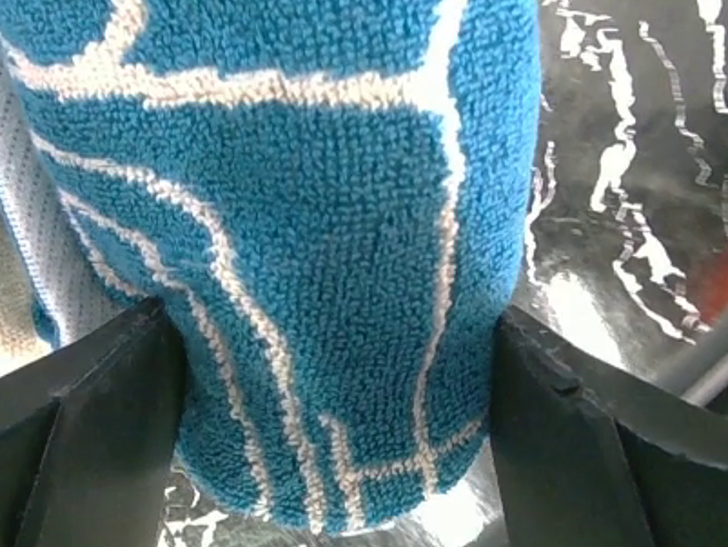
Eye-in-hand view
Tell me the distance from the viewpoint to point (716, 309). Roughly 25.4 centimeters
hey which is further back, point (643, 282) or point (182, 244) Point (643, 282)
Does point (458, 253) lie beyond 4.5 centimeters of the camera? Yes
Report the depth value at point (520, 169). Roughly 10.6 centimeters
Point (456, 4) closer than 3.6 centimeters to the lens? No
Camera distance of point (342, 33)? Roughly 8.4 centimeters
